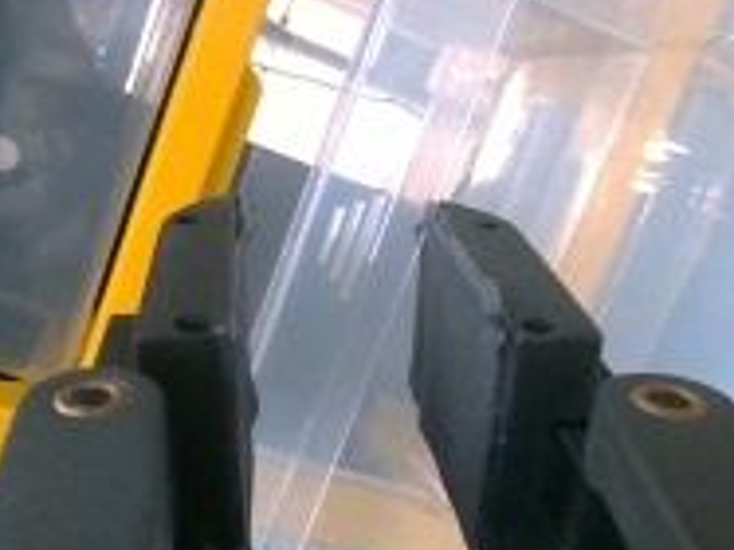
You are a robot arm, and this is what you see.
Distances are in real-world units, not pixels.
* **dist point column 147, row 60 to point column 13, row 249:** 2 in
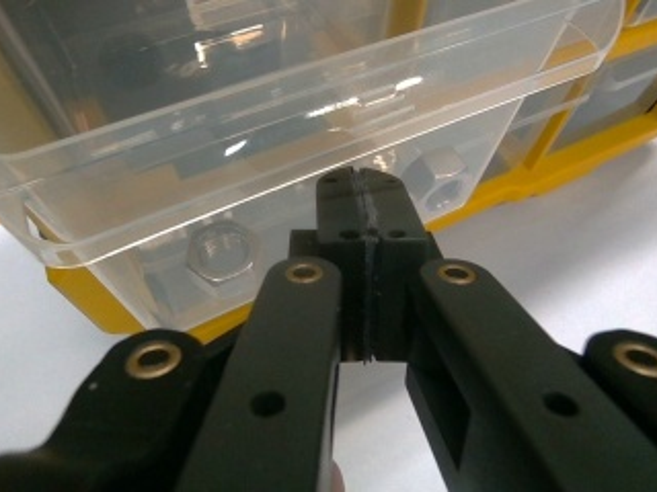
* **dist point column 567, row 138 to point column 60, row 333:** 13 in
